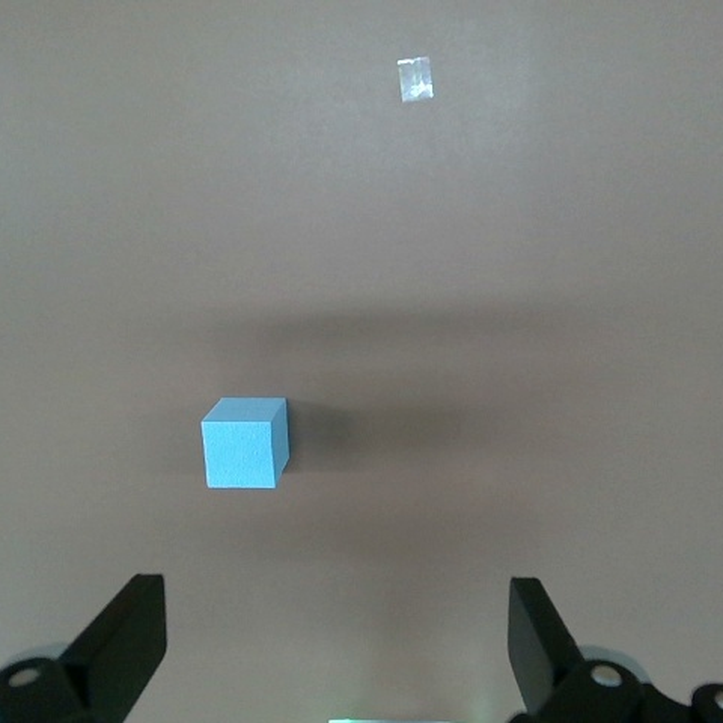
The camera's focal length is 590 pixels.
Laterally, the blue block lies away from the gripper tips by 97 mm to the left.
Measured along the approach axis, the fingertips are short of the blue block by 312 mm.
